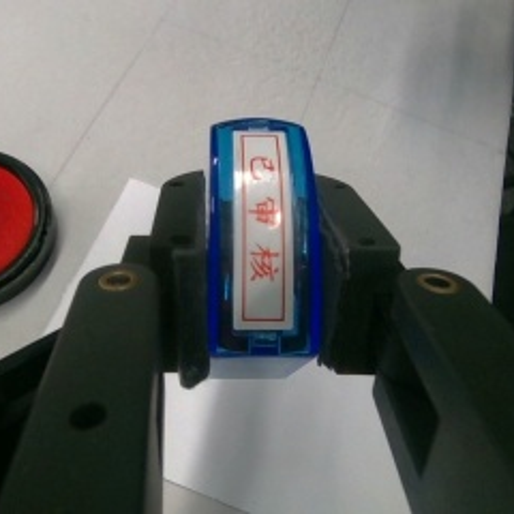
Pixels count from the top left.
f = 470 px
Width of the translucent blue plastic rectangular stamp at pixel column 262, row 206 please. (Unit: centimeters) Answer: approx. 2.2 cm
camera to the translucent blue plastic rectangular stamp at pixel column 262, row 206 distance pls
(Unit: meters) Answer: approx. 0.092 m
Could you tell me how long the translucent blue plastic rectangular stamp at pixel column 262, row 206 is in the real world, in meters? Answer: approx. 0.050 m
